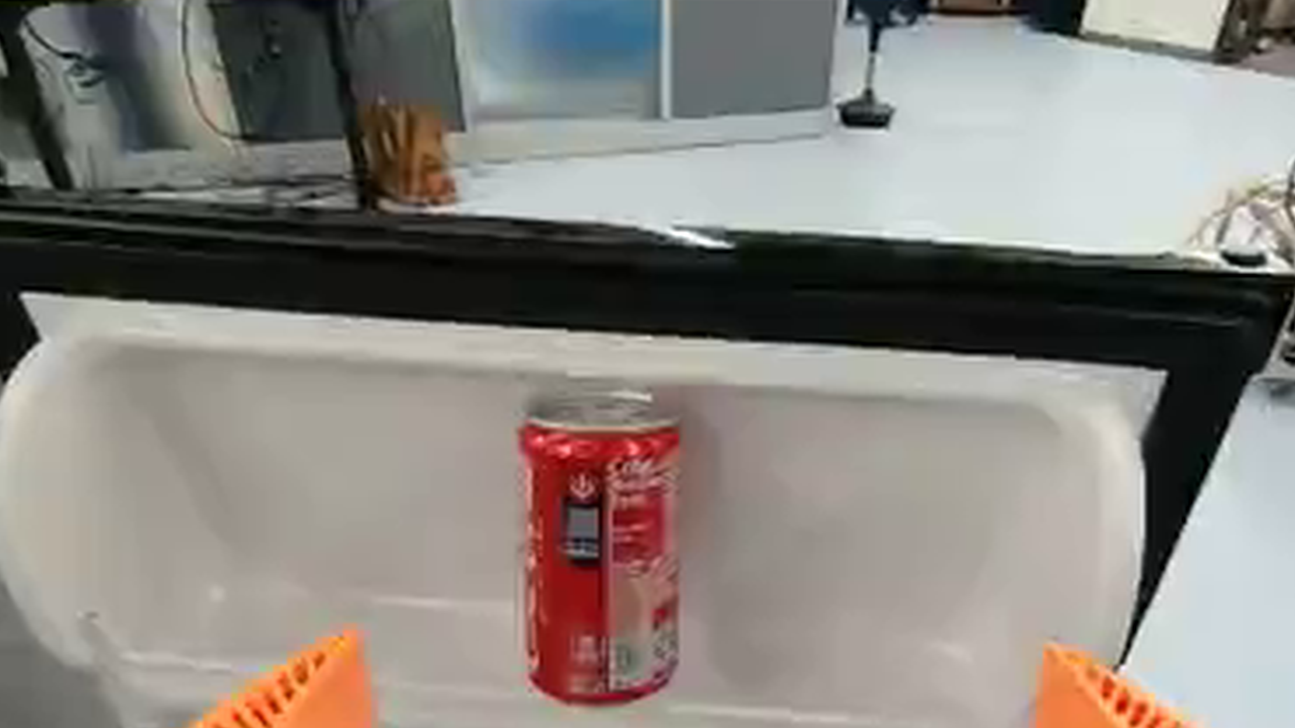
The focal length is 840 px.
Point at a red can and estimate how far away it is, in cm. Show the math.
Pixel: (596, 449)
Edge pixels: (526, 547), (673, 547)
Apparent size = 673 - 526 = 147 px
Real size ≈ 4.9 cm
Distance from the camera = focal length * real size / apparent size = 840 * 4.9 / 147 = 28.0 cm
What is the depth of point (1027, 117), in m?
4.697
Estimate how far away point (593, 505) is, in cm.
26.9
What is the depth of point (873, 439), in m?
0.304
